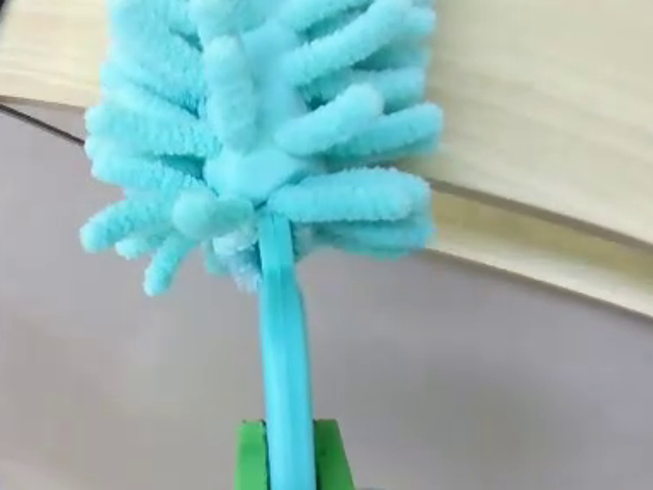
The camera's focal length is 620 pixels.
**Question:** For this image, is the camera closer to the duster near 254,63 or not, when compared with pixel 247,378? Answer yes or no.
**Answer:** yes

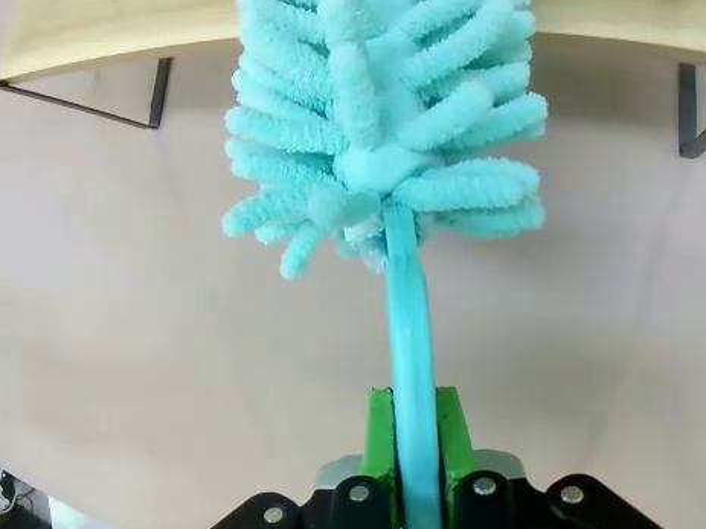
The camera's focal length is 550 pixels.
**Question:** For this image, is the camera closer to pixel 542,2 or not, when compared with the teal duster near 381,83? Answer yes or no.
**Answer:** no

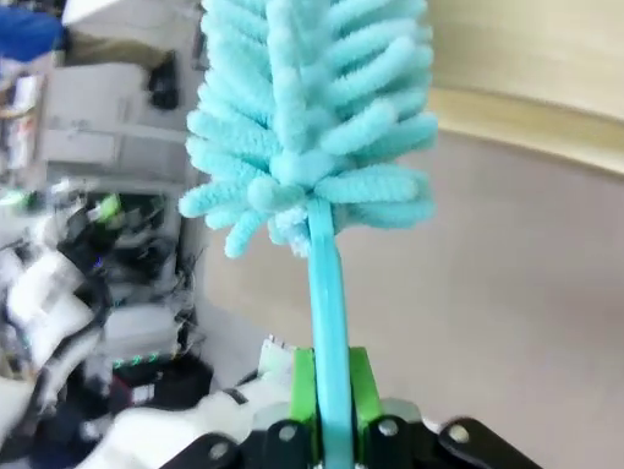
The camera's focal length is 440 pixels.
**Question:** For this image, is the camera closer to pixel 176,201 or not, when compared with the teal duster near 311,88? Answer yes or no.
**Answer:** no

